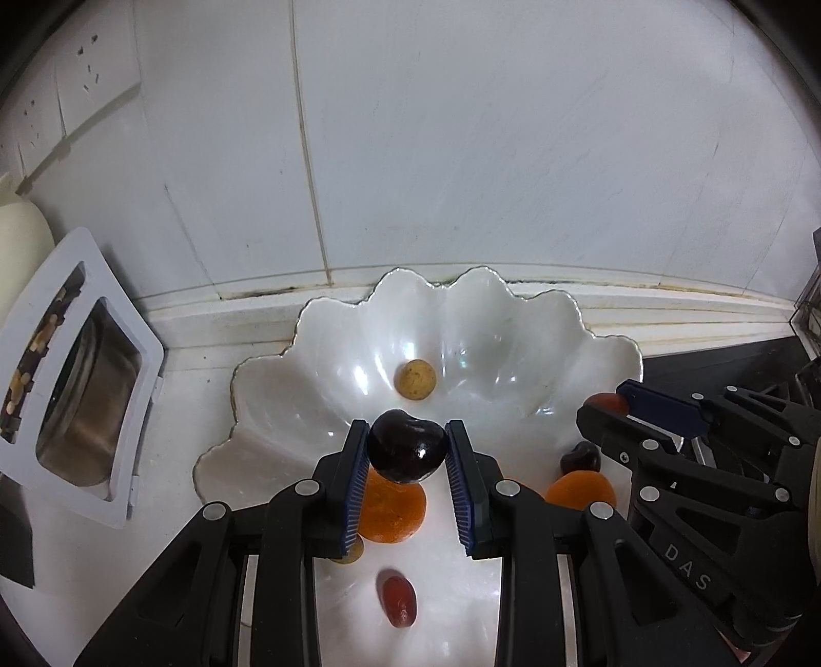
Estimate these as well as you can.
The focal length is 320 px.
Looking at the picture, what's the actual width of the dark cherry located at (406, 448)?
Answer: The breadth of the dark cherry located at (406, 448) is about 2.7 cm.
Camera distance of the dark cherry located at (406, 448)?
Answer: The distance between the lens and the dark cherry located at (406, 448) is 10.1 cm.
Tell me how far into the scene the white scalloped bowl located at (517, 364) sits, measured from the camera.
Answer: The distance between the camera and the white scalloped bowl located at (517, 364) comes out to 23.0 cm.
